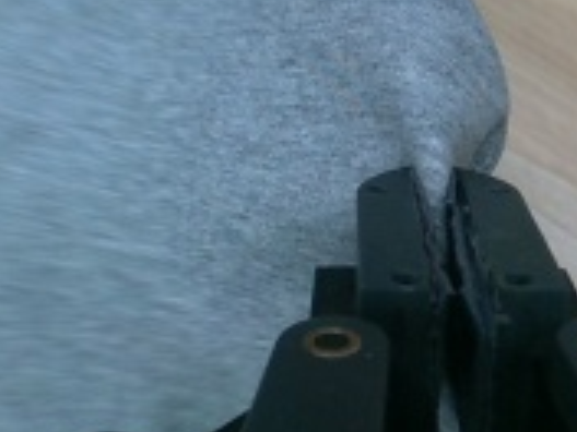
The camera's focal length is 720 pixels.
- Distance, the spot at pixel (549, 50) to the grey beanie at (11, 220), in inches? Roughly is fine.
- 5 inches
- What's the range from the camera to the spot at pixel (73, 24), in inches? Roughly is fine.
- 7 inches
- Estimate how far from the lens the grey beanie at (11, 220) is. Answer in inches. Roughly is fine.
- 6 inches
- distance camera the spot at pixel (149, 96)
Answer in inches. Roughly is fine.
- 6 inches
- is the spot at pixel (549, 50) further away than 10 inches from cam
Return a boolean.
- false
- How far away does the spot at pixel (155, 135) sit from the point where this was shot, in inches? Roughly is fine.
- 6 inches
- depth of the spot at pixel (201, 132)
Answer in inches. Roughly is fine.
- 6 inches
